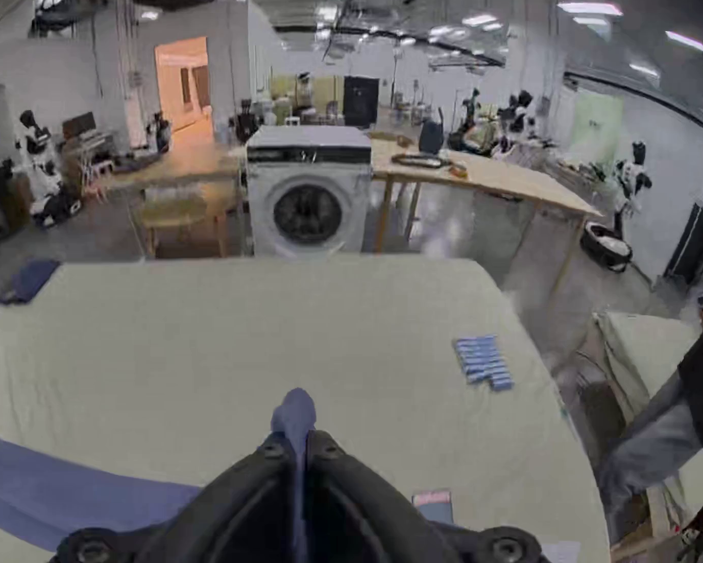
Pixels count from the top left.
[request] how far away is the surface at (512, 459) from the camera in this shot
[reply] Estimated at 0.50 meters.
[request] how far is the surface at (512, 459) from the surface at (99, 397) in real life
[reply] approx 0.96 meters
[request] Taking depth into account, what's the distance between the surface at (211, 90) and the surface at (149, 134)?
[reply] It's about 2.92 meters.
[request] Work out how far the surface at (409, 96) is from the surface at (243, 250).
[reply] I'd say 7.07 meters.
[request] Which of the surface at (83, 241) or the surface at (211, 90) is the shorter distance from the camera?
[reply] Closer: the surface at (83, 241)
[request] Who's farther from the camera here, the surface at (243, 250) or the surface at (99, 397)?
[reply] Probably the surface at (243, 250).
